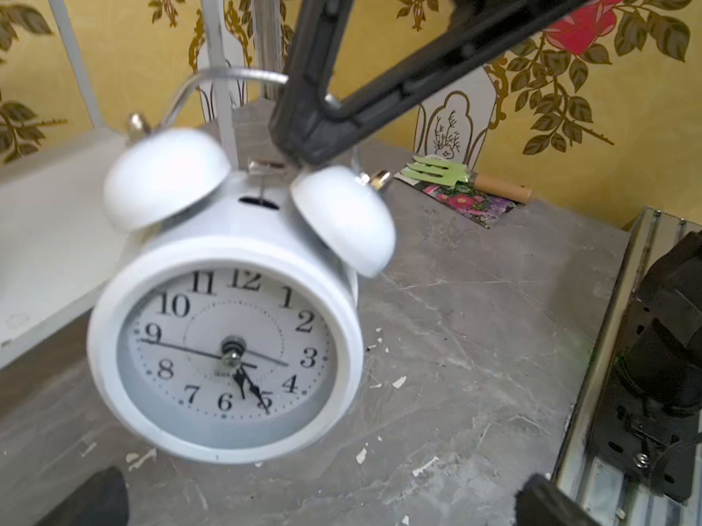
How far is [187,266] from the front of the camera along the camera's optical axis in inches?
3.62

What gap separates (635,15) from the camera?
0.541 m

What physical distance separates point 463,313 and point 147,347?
1.296ft

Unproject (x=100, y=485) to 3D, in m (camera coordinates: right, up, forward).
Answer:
(-0.056, -0.046, 0.084)

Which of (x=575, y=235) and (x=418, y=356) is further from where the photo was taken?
(x=575, y=235)

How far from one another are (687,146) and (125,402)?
2.311 ft

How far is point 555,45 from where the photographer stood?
23.59 inches

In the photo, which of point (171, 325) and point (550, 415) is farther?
point (550, 415)

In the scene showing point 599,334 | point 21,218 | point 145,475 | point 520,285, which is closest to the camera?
point 21,218

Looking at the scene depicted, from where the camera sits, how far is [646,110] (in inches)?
22.81

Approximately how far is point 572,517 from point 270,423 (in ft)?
0.267

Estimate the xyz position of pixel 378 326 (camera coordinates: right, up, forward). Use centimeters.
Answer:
(2.8, -6.3, 43.9)

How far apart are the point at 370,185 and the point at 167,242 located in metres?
0.052

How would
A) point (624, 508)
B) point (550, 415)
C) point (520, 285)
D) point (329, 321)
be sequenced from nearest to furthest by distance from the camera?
1. point (329, 321)
2. point (624, 508)
3. point (550, 415)
4. point (520, 285)

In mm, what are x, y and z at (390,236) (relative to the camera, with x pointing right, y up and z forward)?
(10, 6, 109)

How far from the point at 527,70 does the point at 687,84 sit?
0.187m

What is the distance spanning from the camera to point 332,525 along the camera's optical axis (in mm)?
300

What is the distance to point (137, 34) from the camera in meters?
0.638

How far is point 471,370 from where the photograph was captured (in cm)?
40.9

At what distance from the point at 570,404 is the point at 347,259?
37.0 cm

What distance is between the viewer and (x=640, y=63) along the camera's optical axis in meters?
0.560

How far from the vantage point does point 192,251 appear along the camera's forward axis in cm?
9.0

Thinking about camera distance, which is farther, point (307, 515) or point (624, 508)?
point (624, 508)
